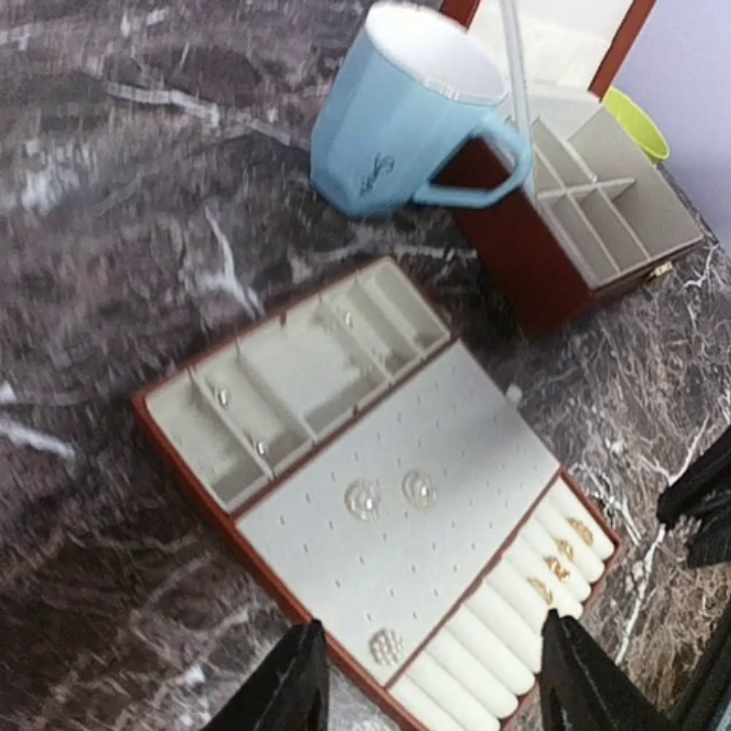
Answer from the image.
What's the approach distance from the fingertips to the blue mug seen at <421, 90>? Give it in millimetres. 182 mm
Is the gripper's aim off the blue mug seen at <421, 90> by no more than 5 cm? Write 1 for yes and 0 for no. 0
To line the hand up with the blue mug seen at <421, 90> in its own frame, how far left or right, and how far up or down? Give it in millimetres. left 4 mm, up 114 mm
